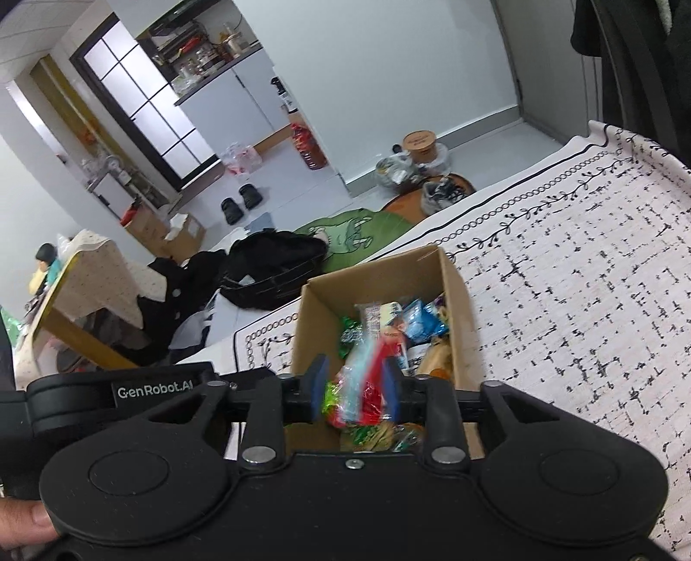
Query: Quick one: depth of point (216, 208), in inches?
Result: 81.7
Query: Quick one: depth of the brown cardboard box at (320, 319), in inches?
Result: 14.0
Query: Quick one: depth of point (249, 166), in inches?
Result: 84.2
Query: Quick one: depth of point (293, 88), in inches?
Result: 41.1
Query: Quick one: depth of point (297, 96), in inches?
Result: 42.1
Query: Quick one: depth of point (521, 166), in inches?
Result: 43.0
